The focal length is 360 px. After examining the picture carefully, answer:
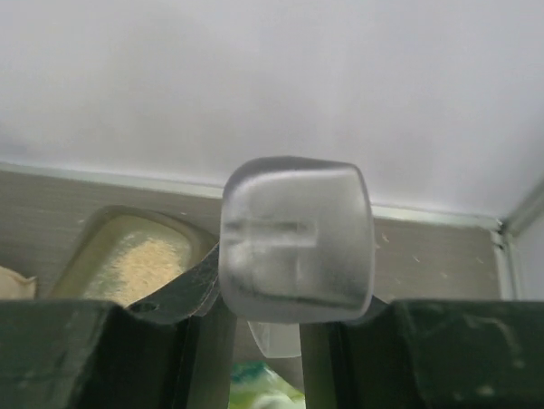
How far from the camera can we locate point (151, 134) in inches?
25.45

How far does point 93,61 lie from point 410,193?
564mm

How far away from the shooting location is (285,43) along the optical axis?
0.429m

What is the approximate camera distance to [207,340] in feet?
0.239

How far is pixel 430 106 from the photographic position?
1.534 ft

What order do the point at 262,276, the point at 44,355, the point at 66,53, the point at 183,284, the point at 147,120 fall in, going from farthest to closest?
the point at 147,120
the point at 66,53
the point at 183,284
the point at 262,276
the point at 44,355

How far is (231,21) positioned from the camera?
418mm

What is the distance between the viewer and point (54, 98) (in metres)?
0.610

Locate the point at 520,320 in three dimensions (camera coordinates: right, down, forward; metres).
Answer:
(0.024, 0.011, 0.033)

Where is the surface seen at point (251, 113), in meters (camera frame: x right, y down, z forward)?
(-0.032, -0.140, 0.548)

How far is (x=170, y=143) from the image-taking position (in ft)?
2.166

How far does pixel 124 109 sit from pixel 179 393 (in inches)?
24.33

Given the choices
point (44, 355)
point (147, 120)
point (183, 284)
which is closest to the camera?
point (44, 355)

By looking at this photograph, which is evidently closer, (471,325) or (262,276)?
(471,325)

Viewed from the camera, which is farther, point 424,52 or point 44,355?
point 424,52

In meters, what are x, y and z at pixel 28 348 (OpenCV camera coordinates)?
(-0.022, 0.013, 0.032)

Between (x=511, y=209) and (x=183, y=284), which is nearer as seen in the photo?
(x=183, y=284)

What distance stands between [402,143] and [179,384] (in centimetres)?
53.8

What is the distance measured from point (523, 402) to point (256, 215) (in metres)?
0.051

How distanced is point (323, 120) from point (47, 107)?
497mm

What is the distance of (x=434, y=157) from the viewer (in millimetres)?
550

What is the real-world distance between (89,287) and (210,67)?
0.445 meters

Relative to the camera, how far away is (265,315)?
0.072 meters
